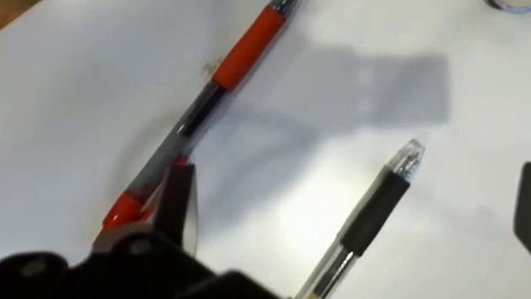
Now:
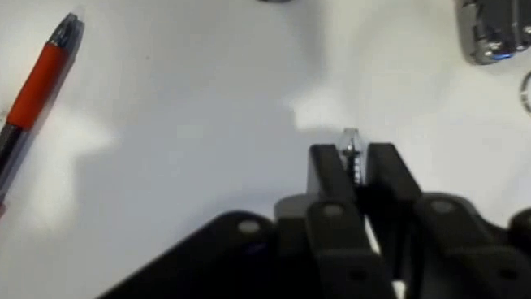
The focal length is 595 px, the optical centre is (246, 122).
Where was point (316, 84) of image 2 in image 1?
[524, 107]
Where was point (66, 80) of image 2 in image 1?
[274, 47]
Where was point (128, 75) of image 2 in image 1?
[338, 56]
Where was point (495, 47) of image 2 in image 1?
out of view
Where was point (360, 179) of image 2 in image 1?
moved
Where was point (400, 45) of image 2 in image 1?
out of view
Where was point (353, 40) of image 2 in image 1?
out of view
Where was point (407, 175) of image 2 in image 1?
on the gripper
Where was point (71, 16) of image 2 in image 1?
out of view
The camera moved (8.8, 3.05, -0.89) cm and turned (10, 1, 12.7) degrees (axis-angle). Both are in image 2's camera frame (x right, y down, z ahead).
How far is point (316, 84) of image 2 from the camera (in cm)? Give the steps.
Same point in image 1: (524, 107)
Lens distortion: small
Corrected for the turn = (524, 107) rotated by (-10, -1, -12.7) degrees = (513, 151)
Disparity in x = 513 - 316 = 197 px
Pixels from centre = 513 - 246 = 267 px
Depth = (focal length · move right - pixels from centre · move ahead) / disparity = (595 · 8.8 - 267 · (-0.89)) / 197 = (5236 - (-237.63)) / 197 = 5473.63 / 197 = 27.8 cm
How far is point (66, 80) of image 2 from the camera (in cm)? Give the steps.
Same point in image 1: (274, 47)
Lens distortion: small
Corrected for the turn = (274, 47) rotated by (-10, -1, -12.7) degrees = (258, 147)
Disparity in x = 258 - 66 = 192 px
Pixels from centre = 258 - 246 = 12 px
Depth = (focal length · move right - pixels from centre · move ahead) / disparity = (595 · 8.8 - 12 · (-0.89)) / 192 = (5236 - (-10.68)) / 192 = 5246.68 / 192 = 27.3 cm
